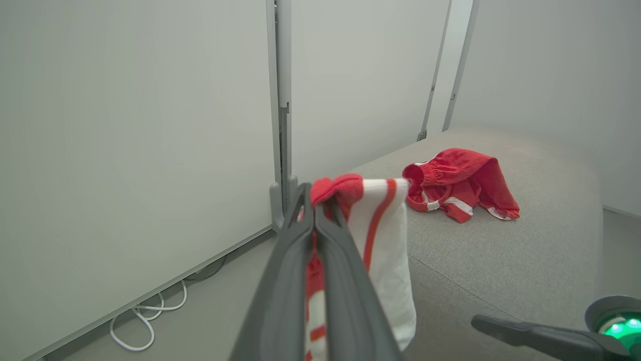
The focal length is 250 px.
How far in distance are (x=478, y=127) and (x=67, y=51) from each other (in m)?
1.308

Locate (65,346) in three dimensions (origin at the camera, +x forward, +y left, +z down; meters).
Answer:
(0.558, 0.636, 0.432)

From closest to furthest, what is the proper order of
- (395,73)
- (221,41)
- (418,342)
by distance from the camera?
(418,342), (221,41), (395,73)

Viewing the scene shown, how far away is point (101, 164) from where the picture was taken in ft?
1.542

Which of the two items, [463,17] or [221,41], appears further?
[463,17]

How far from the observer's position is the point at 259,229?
852mm

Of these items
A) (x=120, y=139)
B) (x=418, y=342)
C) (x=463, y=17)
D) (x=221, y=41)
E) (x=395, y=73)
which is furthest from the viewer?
(x=463, y=17)

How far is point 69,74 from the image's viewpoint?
1.295 feet

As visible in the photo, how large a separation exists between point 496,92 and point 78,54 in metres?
1.587

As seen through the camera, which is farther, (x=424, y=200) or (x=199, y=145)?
(x=199, y=145)

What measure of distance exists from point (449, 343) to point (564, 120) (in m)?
1.266

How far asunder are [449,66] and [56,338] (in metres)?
1.844

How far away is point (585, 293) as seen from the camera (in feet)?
1.114

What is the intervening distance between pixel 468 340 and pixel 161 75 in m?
0.720

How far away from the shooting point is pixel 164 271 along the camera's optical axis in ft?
2.100

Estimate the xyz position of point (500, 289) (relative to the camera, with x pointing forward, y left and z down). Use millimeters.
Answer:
(348, -262, 169)

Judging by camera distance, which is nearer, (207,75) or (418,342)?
(418,342)

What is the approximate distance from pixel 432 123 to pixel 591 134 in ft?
2.421

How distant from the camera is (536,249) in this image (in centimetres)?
39.8

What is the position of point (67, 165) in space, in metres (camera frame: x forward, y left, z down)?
(0.432, 0.470, -0.015)

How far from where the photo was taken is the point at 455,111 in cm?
142.6

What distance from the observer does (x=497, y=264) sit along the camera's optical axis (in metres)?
0.375

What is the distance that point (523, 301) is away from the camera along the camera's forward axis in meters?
0.331
